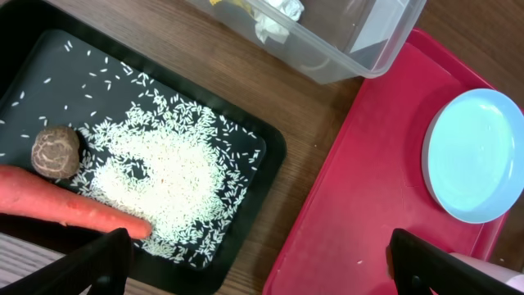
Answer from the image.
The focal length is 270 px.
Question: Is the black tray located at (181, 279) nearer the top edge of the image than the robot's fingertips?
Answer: no

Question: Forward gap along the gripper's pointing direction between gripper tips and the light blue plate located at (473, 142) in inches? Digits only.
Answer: 10.8

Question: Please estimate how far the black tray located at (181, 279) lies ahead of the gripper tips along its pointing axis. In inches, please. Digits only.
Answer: 4.7

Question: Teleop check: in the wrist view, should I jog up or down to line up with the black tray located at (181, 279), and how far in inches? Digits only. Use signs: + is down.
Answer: 7.0

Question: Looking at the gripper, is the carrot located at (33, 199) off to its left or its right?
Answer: left

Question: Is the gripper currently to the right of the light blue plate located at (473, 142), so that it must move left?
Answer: no

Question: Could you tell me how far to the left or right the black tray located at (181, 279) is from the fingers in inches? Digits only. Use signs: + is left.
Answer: 3.4

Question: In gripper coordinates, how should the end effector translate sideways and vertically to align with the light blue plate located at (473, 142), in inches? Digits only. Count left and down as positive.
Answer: (-12.0, 3.4)

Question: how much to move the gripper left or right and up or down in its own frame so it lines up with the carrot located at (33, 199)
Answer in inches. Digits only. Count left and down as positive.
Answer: (7.7, 2.6)

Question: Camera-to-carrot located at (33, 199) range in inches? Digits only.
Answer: 8.9

